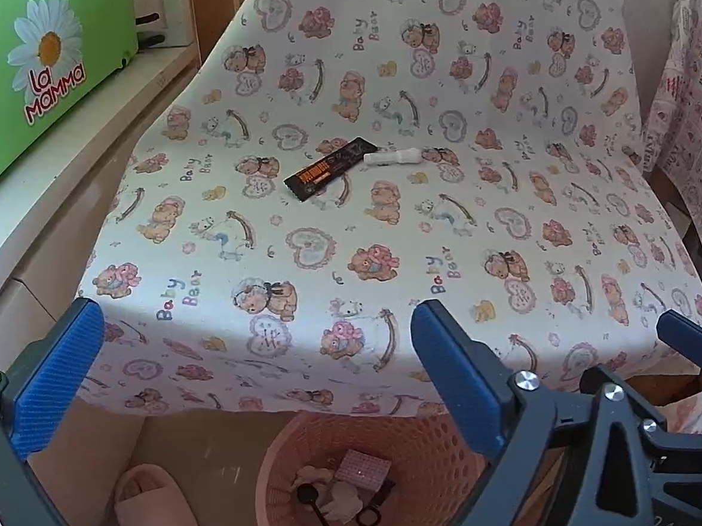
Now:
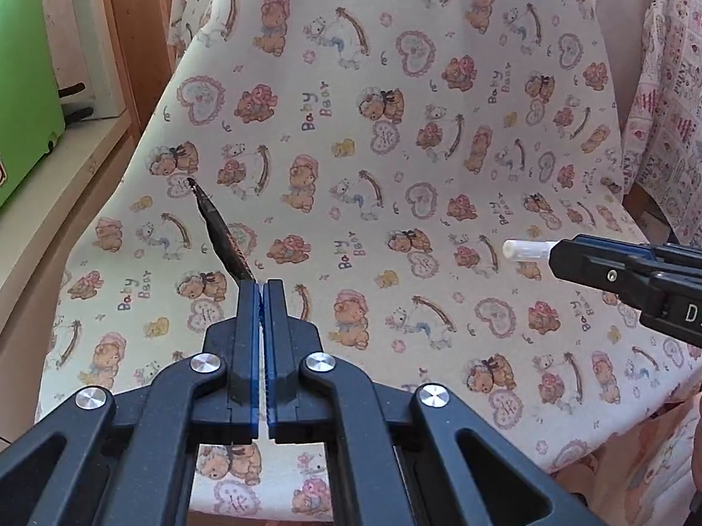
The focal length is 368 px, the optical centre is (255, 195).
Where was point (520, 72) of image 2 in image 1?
[542, 26]
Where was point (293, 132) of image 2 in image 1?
[345, 50]
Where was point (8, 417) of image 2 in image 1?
[50, 284]
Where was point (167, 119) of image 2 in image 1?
[244, 23]
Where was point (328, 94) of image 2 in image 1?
[376, 22]
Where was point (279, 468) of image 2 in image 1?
[313, 309]
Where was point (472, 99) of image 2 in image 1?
[498, 42]
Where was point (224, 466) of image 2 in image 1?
[262, 302]
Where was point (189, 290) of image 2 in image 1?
[245, 168]
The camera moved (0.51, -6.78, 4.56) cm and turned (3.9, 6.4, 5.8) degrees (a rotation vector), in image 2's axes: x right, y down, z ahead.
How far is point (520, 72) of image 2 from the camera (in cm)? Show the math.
Same point in image 1: (542, 26)
Lens distortion: too large to triangulate
Depth by eye ≈ 24.4 cm
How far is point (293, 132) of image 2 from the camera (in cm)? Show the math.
Same point in image 1: (345, 50)
Lens distortion: too large to triangulate
Depth by eye ≈ 28.2 cm
